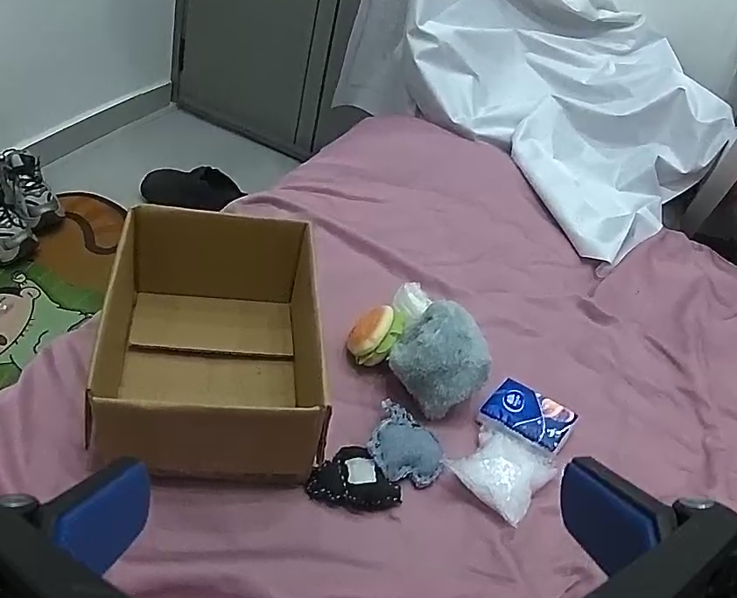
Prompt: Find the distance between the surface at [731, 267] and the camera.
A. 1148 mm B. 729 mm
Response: B

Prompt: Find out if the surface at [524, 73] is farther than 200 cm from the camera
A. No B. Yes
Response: A

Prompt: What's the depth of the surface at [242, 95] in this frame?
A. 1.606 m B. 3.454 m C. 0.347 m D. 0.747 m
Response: A

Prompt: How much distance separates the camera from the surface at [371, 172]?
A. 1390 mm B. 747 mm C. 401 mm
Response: B

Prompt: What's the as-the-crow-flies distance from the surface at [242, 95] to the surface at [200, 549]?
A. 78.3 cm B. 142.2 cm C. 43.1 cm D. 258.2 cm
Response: B

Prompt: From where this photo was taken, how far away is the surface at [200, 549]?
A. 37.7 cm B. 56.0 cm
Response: A

